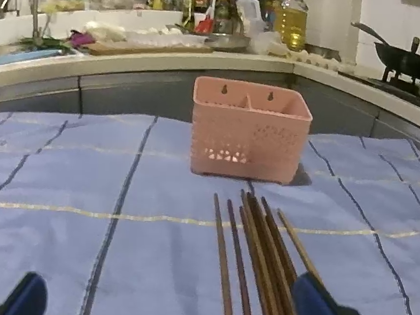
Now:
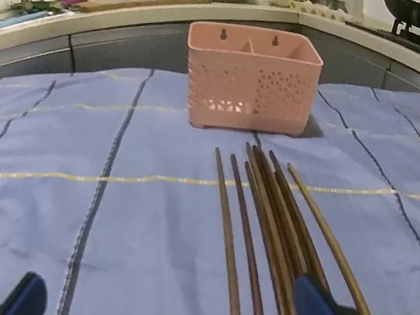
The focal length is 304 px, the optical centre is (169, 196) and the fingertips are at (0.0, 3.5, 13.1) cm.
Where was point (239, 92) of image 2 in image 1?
[237, 143]
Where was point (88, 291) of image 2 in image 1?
[102, 310]
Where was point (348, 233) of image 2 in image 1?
[329, 267]
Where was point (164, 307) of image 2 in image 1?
out of view
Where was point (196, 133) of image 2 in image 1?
[197, 179]
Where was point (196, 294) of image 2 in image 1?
out of view
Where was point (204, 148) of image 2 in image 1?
[204, 192]
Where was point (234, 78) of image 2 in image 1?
[232, 130]
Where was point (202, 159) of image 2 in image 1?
[202, 202]
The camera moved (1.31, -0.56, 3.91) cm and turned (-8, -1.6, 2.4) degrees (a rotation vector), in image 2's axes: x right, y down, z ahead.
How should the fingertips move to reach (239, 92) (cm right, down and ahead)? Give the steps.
Match in image 1: (237, 143)
Lens distortion: small
Without the rotation = (237, 143) rotated by (8, 1.6, -2.4) degrees = (245, 94)
Disparity in x = 245 - 239 = 6 px, too small to triangulate
Depth by eye ≈ 33.3 cm
Right of the camera ≈ 8.2 cm
Down from the camera ≈ -12.1 cm
From the fingertips = (right, down, depth) - fingertips = (8.2, -12.1, 33.3) - (0.0, 3.5, 13.1) = (8.2, -15.6, 20.2) cm
Between the fingers? no
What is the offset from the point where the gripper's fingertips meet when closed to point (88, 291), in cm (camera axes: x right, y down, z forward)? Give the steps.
Match in image 1: (102, 310)
Lens distortion: noticeable, but triangulation still works here
Without the rotation = (102, 310) rotated by (8, 1.6, -2.4) degrees = (117, 266)
Disparity in x = 117 - 88 = 29 px
Pixels from centre = 117 - 169 = -52 px
Depth = (focal length · move right - pixels from centre · move ahead) / disparity = (304 · 1.31 - (-52) · 3.91) / 29 = (398.24 - (-203.32)) / 29 = 601.56 / 29 = 20.7 cm
Right of the camera ≈ -5.9 cm
Down from the camera ≈ 6.9 cm
From the fingertips = (right, down, depth) - fingertips = (-5.9, 6.9, 20.7) - (0.0, 3.5, 13.1) = (-5.9, 3.4, 7.6) cm
Between the fingers? no
